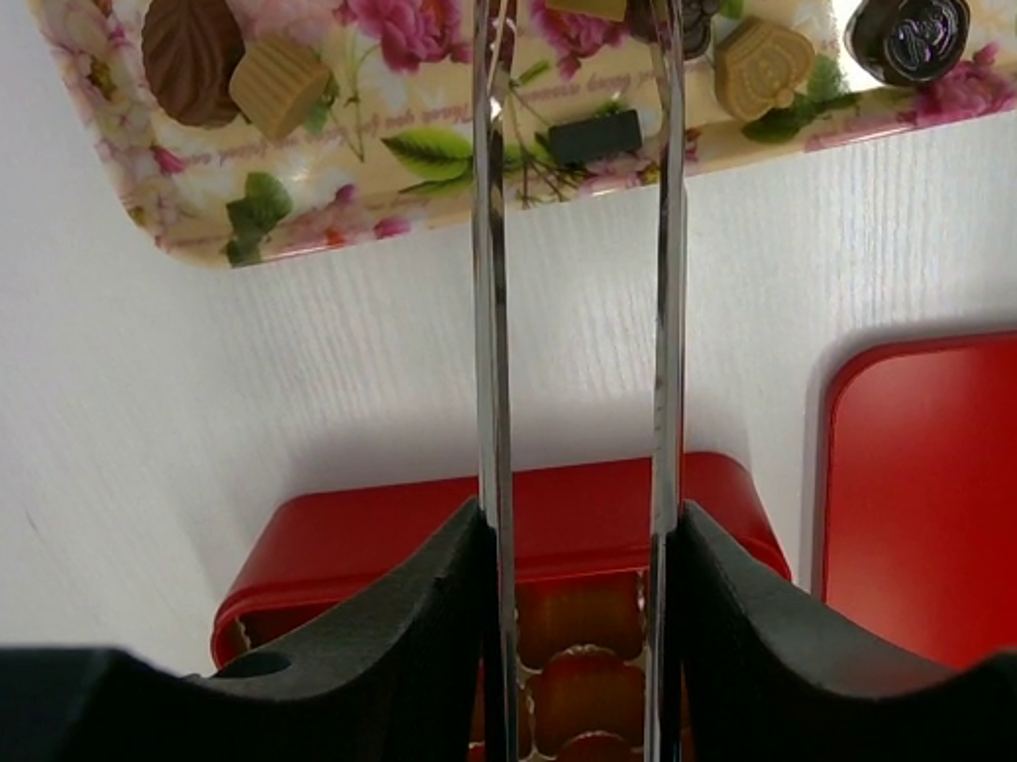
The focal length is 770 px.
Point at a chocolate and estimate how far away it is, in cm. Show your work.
Pixel: (762, 69)
Endpoints: (729, 37), (792, 100)
Span in pixels = √((792 − 729)² + (100 − 37)²) = 89 px
Real span ≈ 2.3 cm
Distance from the camera = focal length × real span / span in pixels = 770 × 2.3 / 89 = 19.9 cm
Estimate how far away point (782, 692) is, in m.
0.063
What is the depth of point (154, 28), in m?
0.195
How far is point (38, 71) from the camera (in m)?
0.215
